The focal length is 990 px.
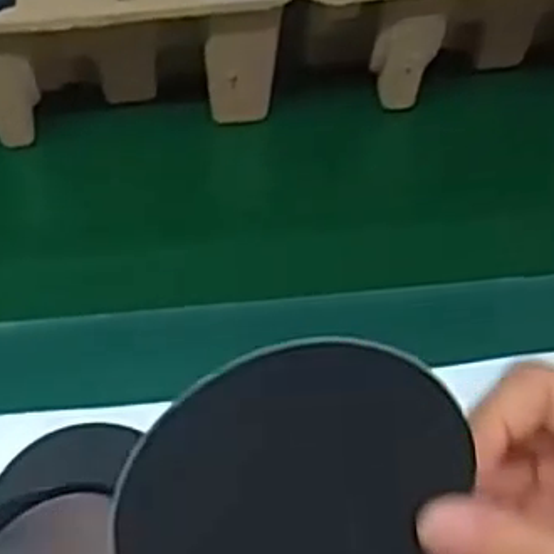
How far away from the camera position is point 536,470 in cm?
30.0

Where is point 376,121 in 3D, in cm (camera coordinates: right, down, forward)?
(6.0, -9.4, 60.7)

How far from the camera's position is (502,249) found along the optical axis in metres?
0.626

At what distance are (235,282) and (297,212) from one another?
2.30 inches

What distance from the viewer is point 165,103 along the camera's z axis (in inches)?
23.94

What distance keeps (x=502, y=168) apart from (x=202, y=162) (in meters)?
0.185

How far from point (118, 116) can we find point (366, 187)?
0.517 ft

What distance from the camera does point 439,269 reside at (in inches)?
24.36

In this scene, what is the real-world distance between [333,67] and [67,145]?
167 millimetres

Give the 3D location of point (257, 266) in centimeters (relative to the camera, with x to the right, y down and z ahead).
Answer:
(-1.2, -0.7, 62.0)

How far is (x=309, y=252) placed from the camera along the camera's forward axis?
618 millimetres

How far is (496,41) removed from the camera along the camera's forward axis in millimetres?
609

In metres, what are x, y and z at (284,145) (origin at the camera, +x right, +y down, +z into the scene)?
(0.004, -0.081, 0.611)

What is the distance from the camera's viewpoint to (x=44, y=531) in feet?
0.915

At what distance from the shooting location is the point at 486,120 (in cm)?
61.2

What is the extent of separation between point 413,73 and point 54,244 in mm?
243

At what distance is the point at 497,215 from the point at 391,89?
10.3 cm

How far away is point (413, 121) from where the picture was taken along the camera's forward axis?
1.988ft
